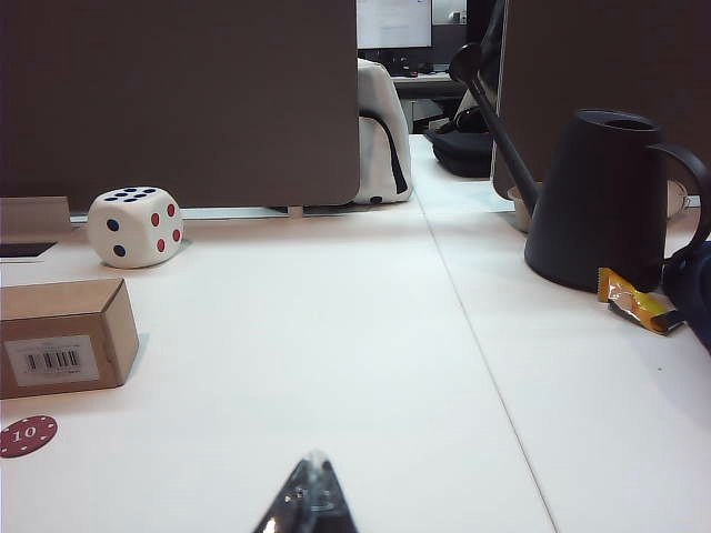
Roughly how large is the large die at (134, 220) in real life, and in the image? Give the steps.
Actual size ~ 10.2 cm
Opposite edges: (134, 187), (134, 267)
Size in the image = 267 - 187 = 80 px
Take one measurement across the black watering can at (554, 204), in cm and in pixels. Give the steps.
Actual size ~ 18.1 cm
Opposite edges: (529, 264), (596, 109)
Size in the image = sqrt((596 - 529)**2 + (264 - 109)**2) = 169 px
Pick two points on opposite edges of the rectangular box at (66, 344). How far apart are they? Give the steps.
Actual size ~ 8.8 cm
Opposite edges: (62, 283), (70, 391)
Size in the image = sqrt((70 - 62)**2 + (391 - 283)**2) = 108 px
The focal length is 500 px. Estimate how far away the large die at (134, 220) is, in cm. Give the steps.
Distance = focal length * actual size / size in the image = 500 * 10.2 / 80 = 63.8 cm
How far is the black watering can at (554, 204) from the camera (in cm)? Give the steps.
Distance = focal length * actual size / size in the image = 500 * 18.1 / 169 = 53.6 cm
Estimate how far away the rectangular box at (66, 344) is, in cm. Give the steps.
Distance = focal length * actual size / size in the image = 500 * 8.8 / 108 = 40.7 cm
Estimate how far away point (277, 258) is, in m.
0.639
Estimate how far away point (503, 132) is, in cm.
66.6
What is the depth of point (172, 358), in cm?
43.7
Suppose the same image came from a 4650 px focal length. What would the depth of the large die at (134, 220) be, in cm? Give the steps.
Distance = focal length * actual size / size in the image = 4650 * 10.2 / 80 = 592.9 cm
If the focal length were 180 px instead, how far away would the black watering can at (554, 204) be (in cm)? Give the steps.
Distance = focal length * actual size / size in the image = 180 * 18.1 / 169 = 19.3 cm
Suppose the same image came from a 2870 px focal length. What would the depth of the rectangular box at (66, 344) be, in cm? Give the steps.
Distance = focal length * actual size / size in the image = 2870 * 8.8 / 108 = 233.9 cm
